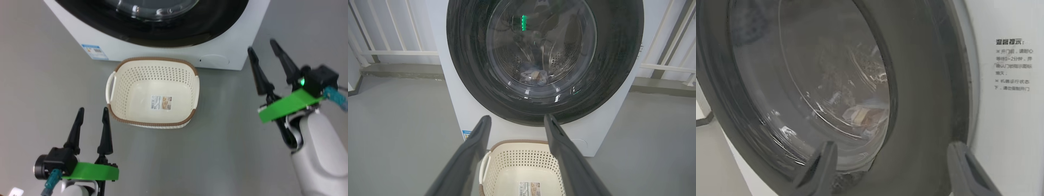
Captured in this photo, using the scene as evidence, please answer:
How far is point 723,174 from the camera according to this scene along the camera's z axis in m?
1.02

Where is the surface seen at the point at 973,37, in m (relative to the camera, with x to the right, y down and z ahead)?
(0.087, -0.052, 0.238)

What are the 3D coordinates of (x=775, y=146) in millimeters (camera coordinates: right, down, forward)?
(-156, 79, 468)

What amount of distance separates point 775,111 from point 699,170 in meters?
0.82

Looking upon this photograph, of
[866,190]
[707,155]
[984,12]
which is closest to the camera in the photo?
[984,12]

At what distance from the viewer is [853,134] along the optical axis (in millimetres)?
444

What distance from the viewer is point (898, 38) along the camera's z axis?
238 mm

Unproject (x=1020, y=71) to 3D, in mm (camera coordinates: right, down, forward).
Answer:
(121, -21, 223)

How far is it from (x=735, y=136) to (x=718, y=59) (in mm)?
133

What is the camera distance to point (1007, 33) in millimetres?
217

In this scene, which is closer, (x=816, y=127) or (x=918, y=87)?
(x=918, y=87)

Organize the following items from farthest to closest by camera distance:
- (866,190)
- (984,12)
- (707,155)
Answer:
(707,155) > (866,190) > (984,12)

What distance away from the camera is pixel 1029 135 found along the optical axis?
9.46 inches

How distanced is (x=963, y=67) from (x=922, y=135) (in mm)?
81

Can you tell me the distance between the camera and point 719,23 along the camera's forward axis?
0.42 meters

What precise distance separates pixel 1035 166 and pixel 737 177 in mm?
976

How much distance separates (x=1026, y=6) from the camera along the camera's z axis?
203 mm

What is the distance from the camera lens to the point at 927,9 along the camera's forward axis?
0.20 m

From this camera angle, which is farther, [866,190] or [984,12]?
[866,190]

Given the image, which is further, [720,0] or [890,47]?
[720,0]

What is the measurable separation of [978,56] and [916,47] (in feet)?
0.19

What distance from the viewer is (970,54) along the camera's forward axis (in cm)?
23.5

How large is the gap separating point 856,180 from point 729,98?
259 mm
